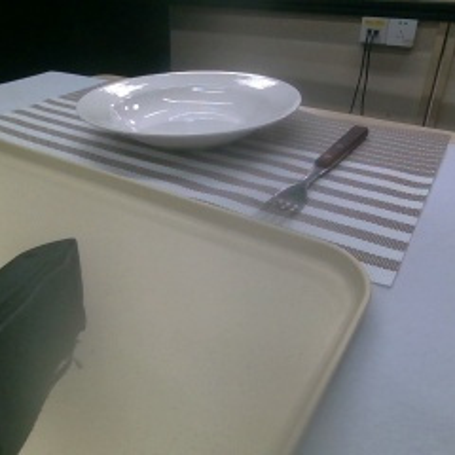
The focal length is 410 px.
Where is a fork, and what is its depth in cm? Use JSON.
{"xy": [287, 203], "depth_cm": 29.0}
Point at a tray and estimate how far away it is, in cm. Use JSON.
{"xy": [224, 298], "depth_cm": 20.4}
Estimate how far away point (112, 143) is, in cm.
39.2
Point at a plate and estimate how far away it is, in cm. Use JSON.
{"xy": [194, 109], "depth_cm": 44.8}
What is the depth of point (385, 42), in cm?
136.1
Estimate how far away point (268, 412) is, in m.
0.15
